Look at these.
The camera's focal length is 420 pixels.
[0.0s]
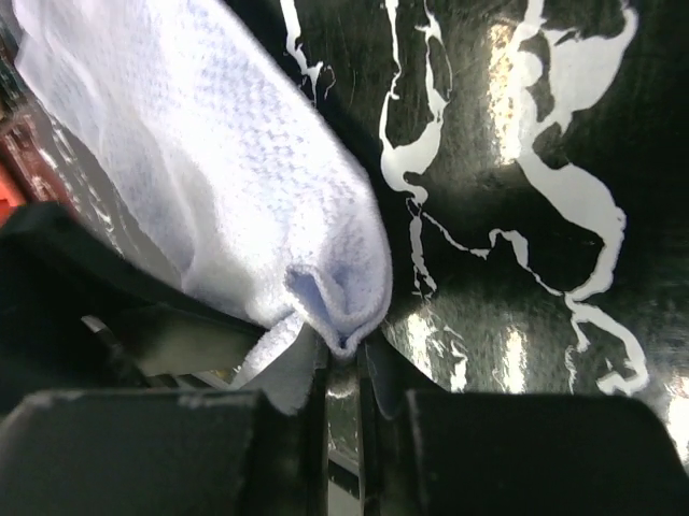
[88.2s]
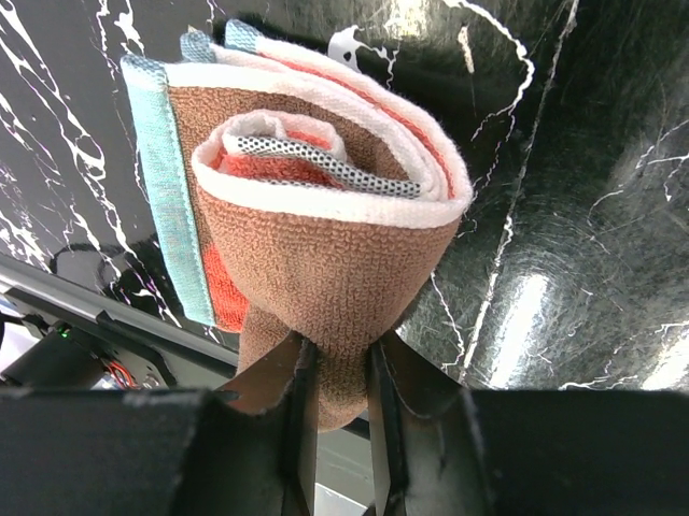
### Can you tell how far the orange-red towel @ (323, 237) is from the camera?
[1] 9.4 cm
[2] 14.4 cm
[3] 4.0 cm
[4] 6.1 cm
1

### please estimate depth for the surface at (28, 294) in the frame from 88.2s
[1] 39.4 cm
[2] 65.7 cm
1

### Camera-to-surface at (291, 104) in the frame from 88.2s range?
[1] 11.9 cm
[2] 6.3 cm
1

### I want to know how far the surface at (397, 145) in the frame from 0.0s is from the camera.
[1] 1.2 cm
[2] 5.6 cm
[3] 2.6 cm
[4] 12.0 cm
4

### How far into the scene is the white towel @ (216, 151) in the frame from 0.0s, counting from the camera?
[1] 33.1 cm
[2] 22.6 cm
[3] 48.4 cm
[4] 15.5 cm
4

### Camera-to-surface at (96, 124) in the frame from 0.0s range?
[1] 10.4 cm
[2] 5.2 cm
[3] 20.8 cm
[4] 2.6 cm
3

